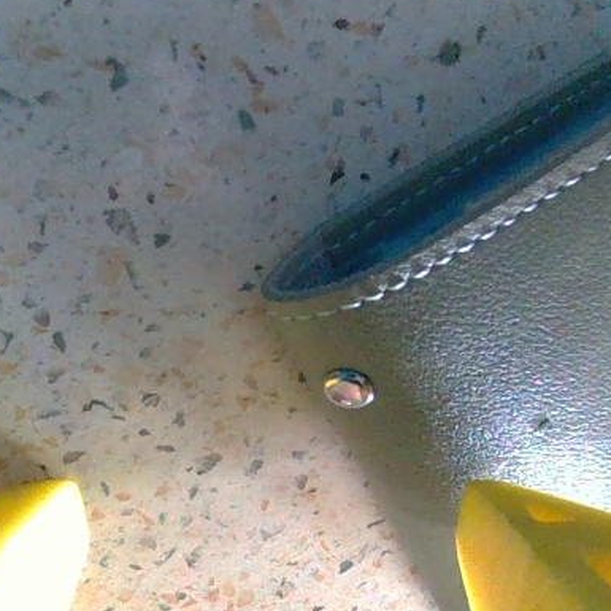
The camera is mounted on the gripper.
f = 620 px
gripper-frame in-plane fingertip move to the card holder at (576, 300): Right: 43 mm, up: 32 mm.
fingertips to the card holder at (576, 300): 54 mm.
